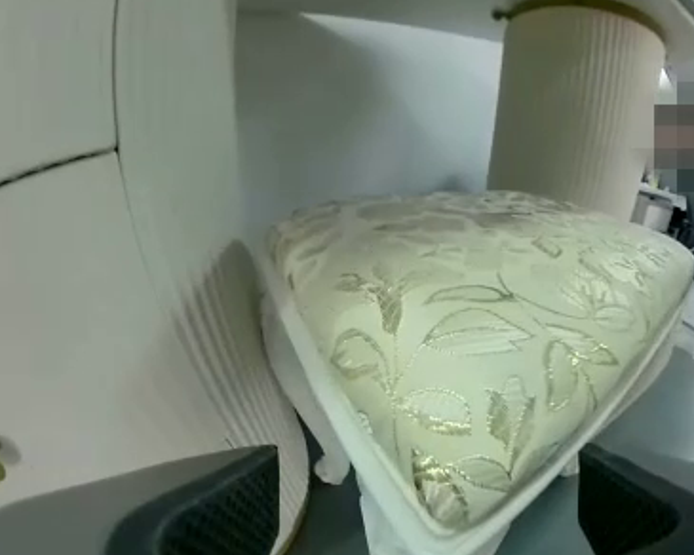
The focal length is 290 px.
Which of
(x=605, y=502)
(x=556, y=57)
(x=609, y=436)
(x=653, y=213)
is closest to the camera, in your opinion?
(x=605, y=502)

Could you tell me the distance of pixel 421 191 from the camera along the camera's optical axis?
78.4cm

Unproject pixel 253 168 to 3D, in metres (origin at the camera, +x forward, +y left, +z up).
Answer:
(0.599, 0.197, 0.224)

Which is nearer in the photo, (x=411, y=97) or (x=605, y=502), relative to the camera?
(x=605, y=502)

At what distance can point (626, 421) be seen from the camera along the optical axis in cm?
37.4

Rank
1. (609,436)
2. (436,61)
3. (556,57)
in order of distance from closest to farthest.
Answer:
(556,57) < (609,436) < (436,61)

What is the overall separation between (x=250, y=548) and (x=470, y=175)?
0.958 metres

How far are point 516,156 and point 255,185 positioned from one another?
50.5 cm

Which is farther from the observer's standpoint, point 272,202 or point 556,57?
point 272,202

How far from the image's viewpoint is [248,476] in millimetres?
89

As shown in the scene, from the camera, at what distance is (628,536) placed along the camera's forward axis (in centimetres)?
3.4

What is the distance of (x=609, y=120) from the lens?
27.4 cm

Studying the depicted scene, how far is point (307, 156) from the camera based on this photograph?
2.074 feet

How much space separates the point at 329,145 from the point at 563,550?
881mm

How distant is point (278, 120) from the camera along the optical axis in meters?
0.577

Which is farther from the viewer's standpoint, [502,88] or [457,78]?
[457,78]

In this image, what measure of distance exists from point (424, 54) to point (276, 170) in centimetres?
45.8

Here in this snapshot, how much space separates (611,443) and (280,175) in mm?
892

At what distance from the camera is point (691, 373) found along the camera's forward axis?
39.9 cm

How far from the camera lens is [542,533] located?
0.861 ft

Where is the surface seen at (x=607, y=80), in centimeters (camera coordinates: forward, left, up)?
(25.2, -33.0, 29.3)

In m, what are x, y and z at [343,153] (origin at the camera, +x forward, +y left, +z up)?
(0.659, 0.017, 0.288)

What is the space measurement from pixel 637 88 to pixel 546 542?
2.317ft
